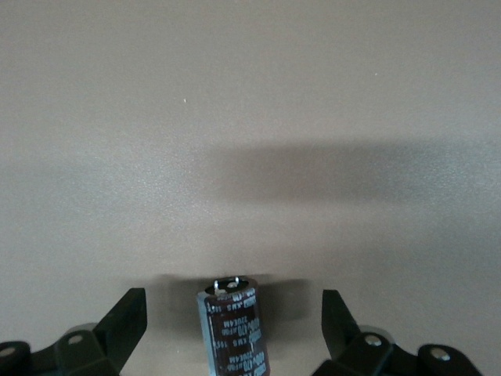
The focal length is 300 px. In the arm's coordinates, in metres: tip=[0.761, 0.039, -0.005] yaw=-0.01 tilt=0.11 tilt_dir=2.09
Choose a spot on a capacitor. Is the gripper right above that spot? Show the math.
Capacitor: pixel (228, 309)
Spot straight below the gripper: (233, 306)
Gap right in the image ≈ 0.002 m
Gap up in the image ≈ 0.010 m
Image right, in the arm's axes = (cos(yaw), sin(yaw)) = (cos(-0.01), sin(-0.01)) = (1.000, -0.010)
Image up, in the arm's axes = (-sin(yaw), cos(yaw)) = (0.010, 1.000)
Move = gap right × image right + gap up × image up = 0.002 × (1.000, -0.010) + 0.010 × (0.010, 1.000) = (0.002, 0.010) m
Goal = tip + move = (0.761, 0.039) + (0.002, 0.010) = (0.763, 0.049) m
Length of the move = √(0.002² + 0.010²) = 0.010 m
Lined up (within 0.02 m)? 0.010 < 0.02, so yes
